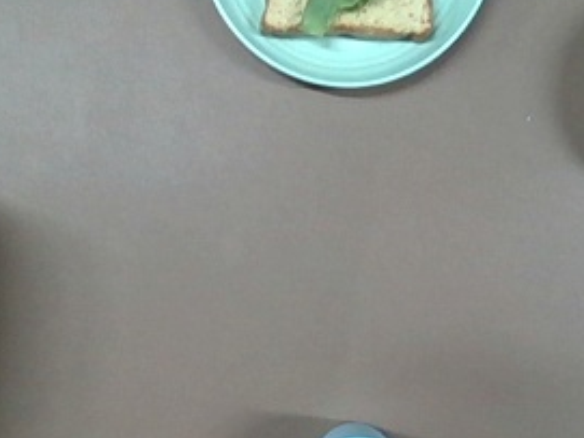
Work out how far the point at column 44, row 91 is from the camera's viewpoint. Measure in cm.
I'd say 60.4cm.
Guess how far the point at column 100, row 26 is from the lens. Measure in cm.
Roughly 60.4cm from the viewpoint.
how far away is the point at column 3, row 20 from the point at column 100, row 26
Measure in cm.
Roughly 6.8cm in a straight line.
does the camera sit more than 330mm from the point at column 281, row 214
Yes.
